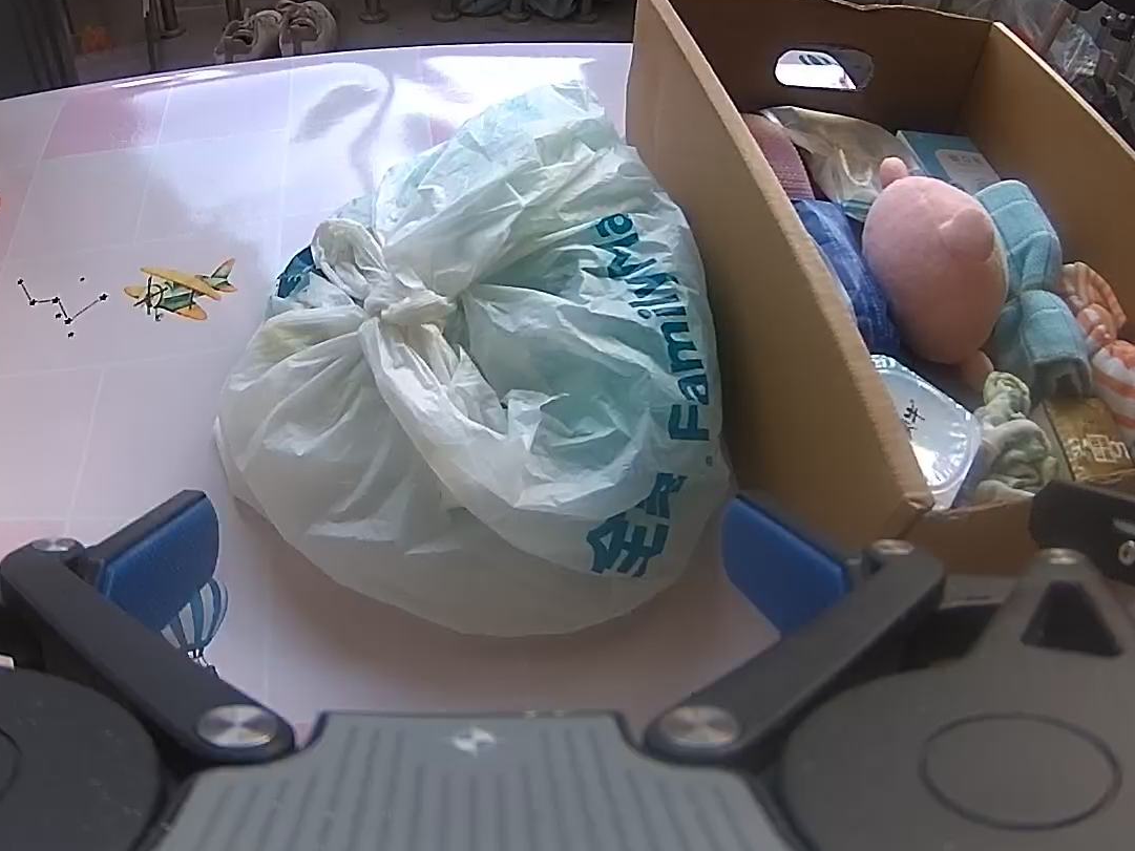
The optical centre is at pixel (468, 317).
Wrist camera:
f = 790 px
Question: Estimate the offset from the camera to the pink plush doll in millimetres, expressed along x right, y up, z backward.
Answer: (225, 31, -332)

